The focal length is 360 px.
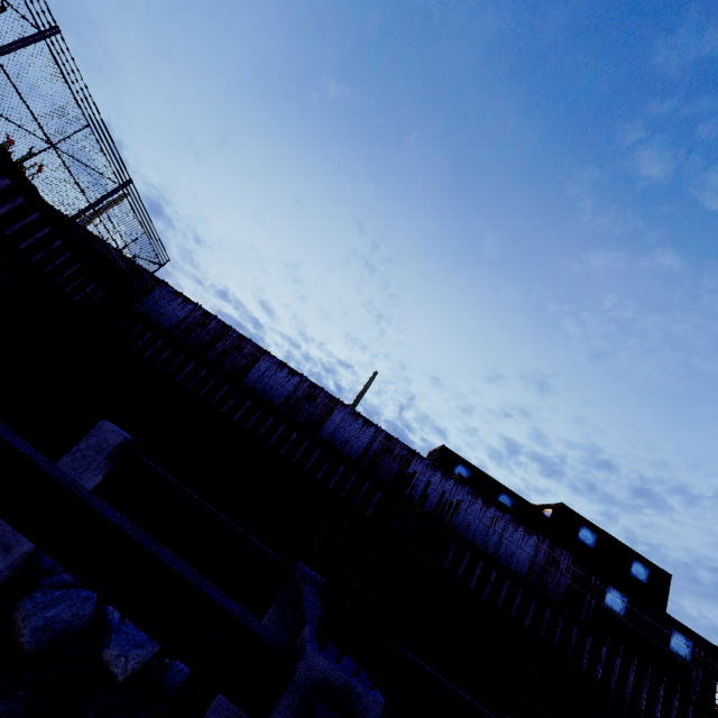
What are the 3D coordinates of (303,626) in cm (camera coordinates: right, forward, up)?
(-71, 457, -341)

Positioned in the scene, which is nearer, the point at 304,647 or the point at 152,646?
the point at 304,647

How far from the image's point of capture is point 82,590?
23.0ft

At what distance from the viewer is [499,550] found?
47.4 ft

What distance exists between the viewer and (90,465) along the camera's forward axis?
23.2 ft

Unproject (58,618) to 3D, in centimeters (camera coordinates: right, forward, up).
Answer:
(-550, 658, -476)

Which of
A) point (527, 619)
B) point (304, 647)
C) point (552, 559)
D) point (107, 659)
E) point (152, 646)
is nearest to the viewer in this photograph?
point (304, 647)

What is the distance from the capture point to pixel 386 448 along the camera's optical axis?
50.4 feet

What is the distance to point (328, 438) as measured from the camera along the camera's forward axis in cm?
1513

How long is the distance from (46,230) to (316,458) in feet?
33.2

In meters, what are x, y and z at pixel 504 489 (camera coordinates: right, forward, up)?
(8.30, 20.50, -7.46)

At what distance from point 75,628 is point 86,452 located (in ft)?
10.6

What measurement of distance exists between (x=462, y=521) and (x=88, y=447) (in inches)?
517

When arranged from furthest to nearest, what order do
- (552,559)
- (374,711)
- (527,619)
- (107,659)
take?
(552,559)
(527,619)
(107,659)
(374,711)

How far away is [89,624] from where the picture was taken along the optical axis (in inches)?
272

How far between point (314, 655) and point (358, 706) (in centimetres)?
41

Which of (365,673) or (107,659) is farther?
(107,659)

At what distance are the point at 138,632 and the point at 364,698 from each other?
7.10 metres

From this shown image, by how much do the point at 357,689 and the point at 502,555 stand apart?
14429 millimetres

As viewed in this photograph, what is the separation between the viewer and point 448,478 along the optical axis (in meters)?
15.3

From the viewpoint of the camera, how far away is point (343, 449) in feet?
49.4

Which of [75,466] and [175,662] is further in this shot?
[175,662]

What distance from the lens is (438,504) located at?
9.96 feet
